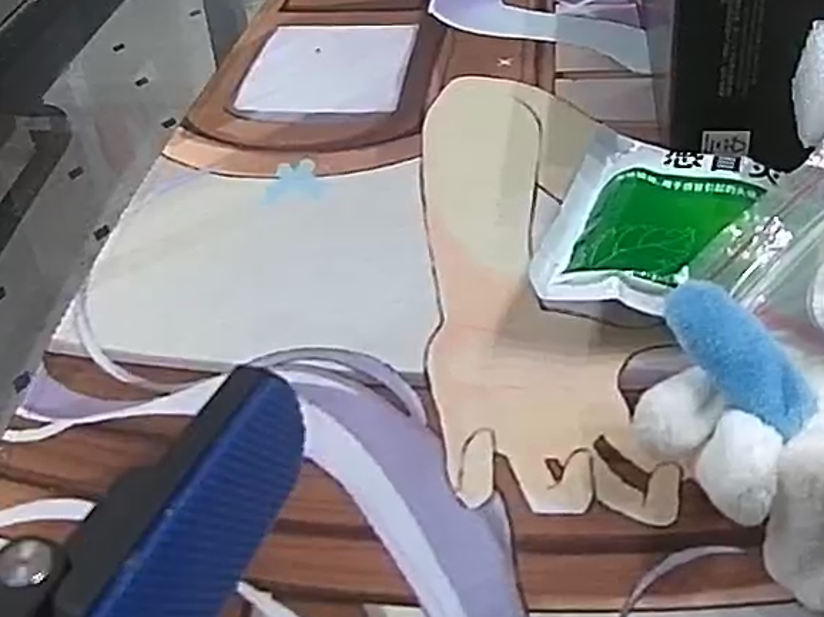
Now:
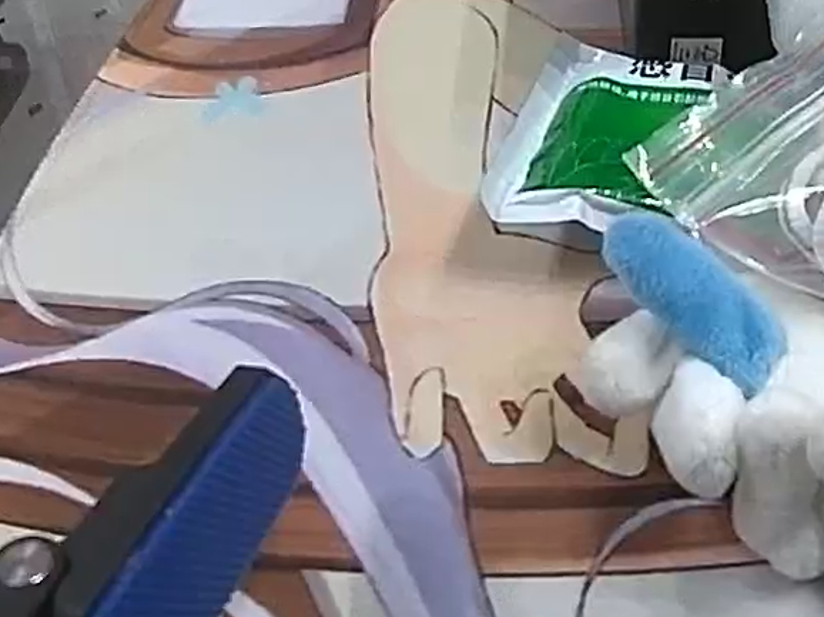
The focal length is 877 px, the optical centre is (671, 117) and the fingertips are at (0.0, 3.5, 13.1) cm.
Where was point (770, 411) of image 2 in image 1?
[808, 447]
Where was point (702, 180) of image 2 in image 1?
[731, 263]
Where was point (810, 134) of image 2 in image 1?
out of view
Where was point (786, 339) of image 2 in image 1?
[817, 399]
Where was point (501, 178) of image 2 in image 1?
[546, 260]
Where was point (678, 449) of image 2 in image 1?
[724, 481]
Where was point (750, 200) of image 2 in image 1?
[776, 284]
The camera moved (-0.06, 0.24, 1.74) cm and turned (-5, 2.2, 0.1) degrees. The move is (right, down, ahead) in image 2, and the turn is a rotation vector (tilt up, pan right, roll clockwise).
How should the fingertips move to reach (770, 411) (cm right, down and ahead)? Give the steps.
Same point in image 1: (808, 447)
Lens distortion: too large to triangulate
Depth ≈ 11.2 cm
Right of the camera = (x - centre x) × depth / focal length = (770 - 671) × 11.2 / 877 = 1.3 cm
Down from the camera = (y - centre y) × depth / focal length = (411 - 117) × 11.2 / 877 = 3.8 cm
From the fingertips = (right, down, depth) - fingertips = (1.3, 3.8, 11.2) - (0.0, 3.5, 13.1) = (1.3, 0.3, -1.9) cm
If I closed now, would that point be between the fingertips? yes
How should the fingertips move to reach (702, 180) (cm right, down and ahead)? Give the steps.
Same point in image 1: (731, 263)
Lens distortion: small
Corrected for the turn = (731, 263) rotated by (5, -2.2, -0.1) degrees = (697, 185)
Parallax in x = 697 - 702 = -5 px, too small to triangulate
Depth ≈ 14.0 cm
Right of the camera = (x - centre x) × depth / focal length = (702 - 671) × 14.0 / 877 = 0.5 cm
Down from the camera = (y - centre y) × depth / focal length = (180 - 117) × 14.0 / 877 = 1.0 cm
From the fingertips = (right, down, depth) - fingertips = (0.5, 1.0, 14.0) - (0.0, 3.5, 13.1) = (0.5, -2.5, 0.9) cm
If I closed now, would that point be between the fingertips? no
